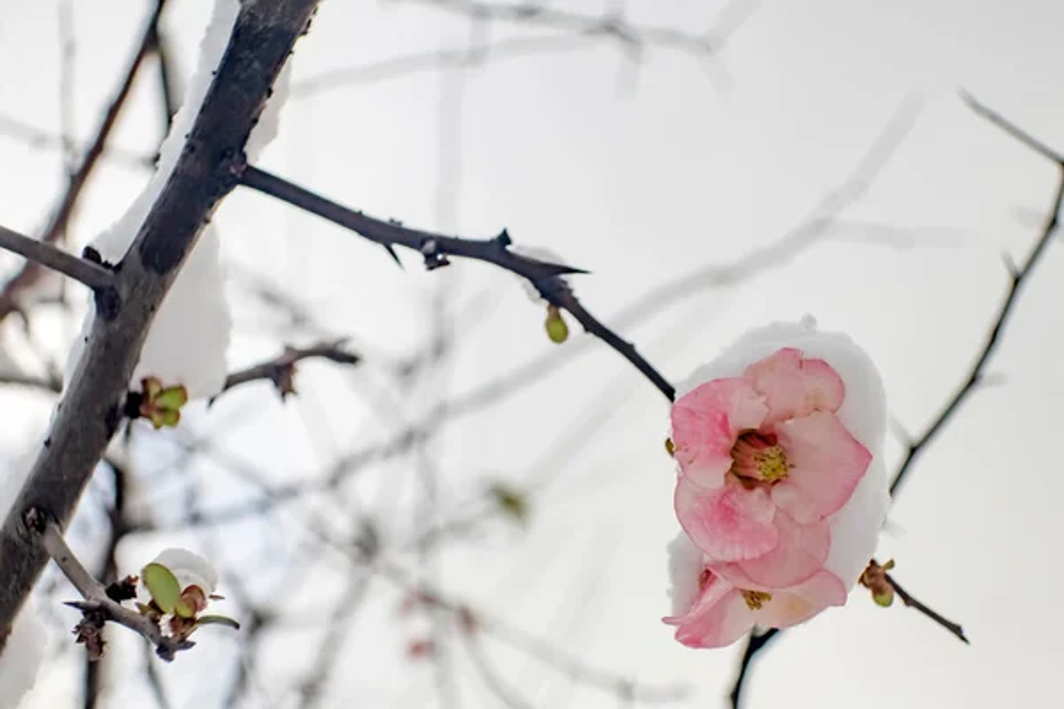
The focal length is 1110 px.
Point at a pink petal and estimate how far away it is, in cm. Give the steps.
Location: (818, 467)
Edge pixels: (805, 523), (829, 413)
Span in pixels = sqrt((829 - 805)**2 + (523 - 413)**2) = 113 px
Physical span ~ 1.9 cm
Depth = focal length * physical span / span in pixels = 1110 * 1.9 / 113 = 18.7 cm
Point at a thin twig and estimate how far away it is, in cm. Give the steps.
Location: (970, 376)
Edge pixels: (736, 706), (1056, 153)
Span in pixels = sqrt((1056 - 736)**2 + (706 - 153)**2) = 639 px
Physical span ~ 13.2 cm
Depth = focal length * physical span / span in pixels = 1110 * 13.2 / 639 = 22.9 cm
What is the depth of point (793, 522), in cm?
18.8
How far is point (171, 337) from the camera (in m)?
0.195
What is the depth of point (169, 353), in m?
0.194
